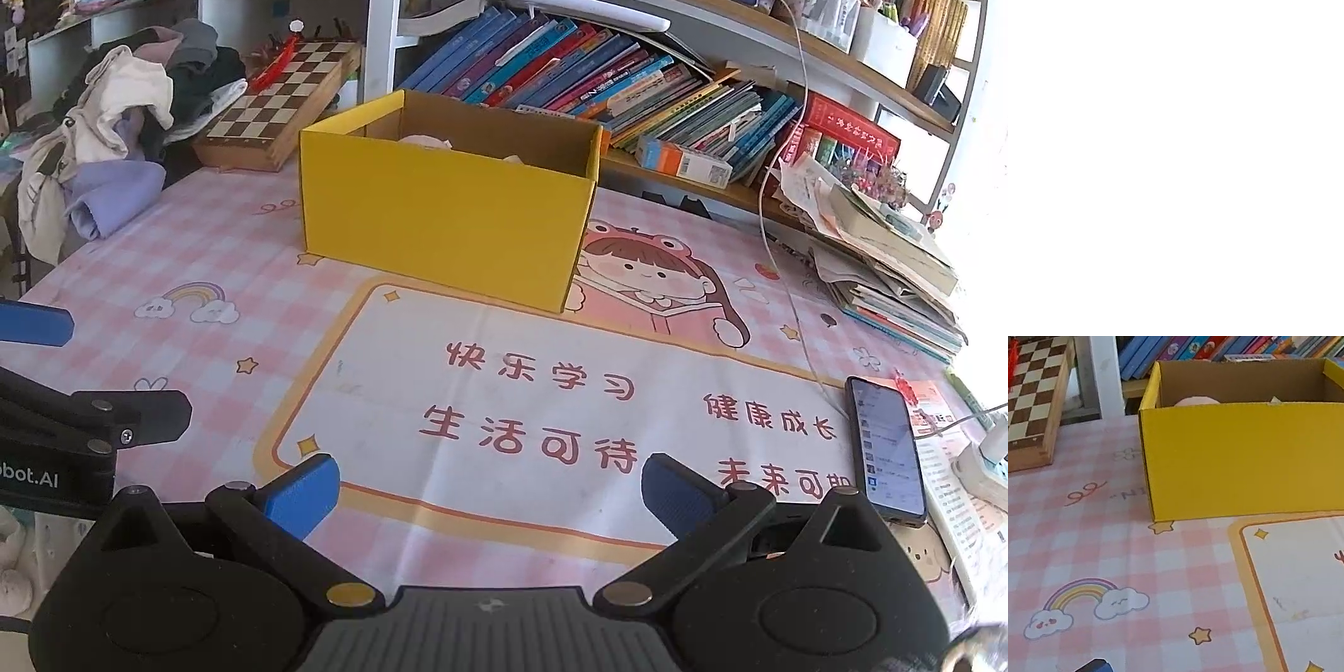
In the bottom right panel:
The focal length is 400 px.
Is the folded chessboard located at (1021, 408) set back farther from the camera than the yellow cardboard box located at (1264, 456)? Write 1 for yes and 0 for no.
1
Report the depth value at the pink checked tablecloth located at (1027, 572). (Unit: centimetres)
34.9
Estimate how far from the lens pixel (1107, 596) is. (Unit: centimetres)
31.3
Pixel (1082, 389) closer than pixel (1219, 639)? Write 1 for yes and 0 for no.
0
What's the distance to pixel (1045, 641) from the camera position in centimetres?
27.8
Is pixel (1162, 460) more in the foreground than pixel (1110, 375)? Write 1 for yes and 0 for no.
1
